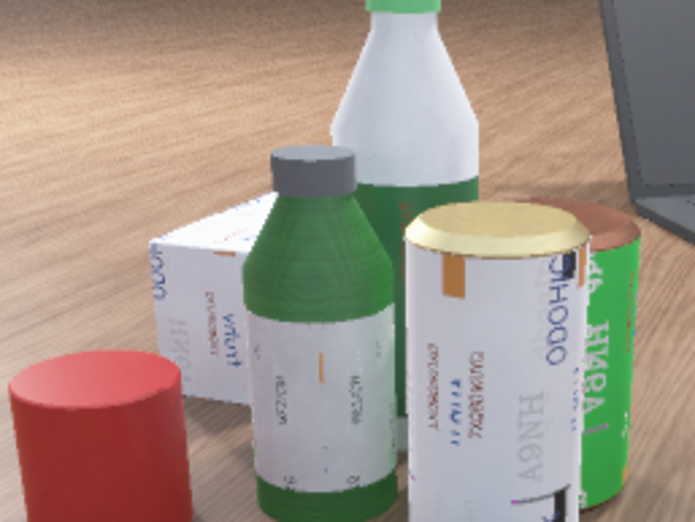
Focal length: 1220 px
* **depth separation the cylinder near column 101, row 453 to pixel column 688, row 374 (centimetres):** 17.2
* **distance between pixel column 688, row 374 and the cylinder near column 101, row 453 (centimetres):** 30.9
* **camera-to-pixel column 282, row 423 distance (centimetres):** 44.8
* **estimated depth of pixel column 688, row 409 (centimetres):** 55.6
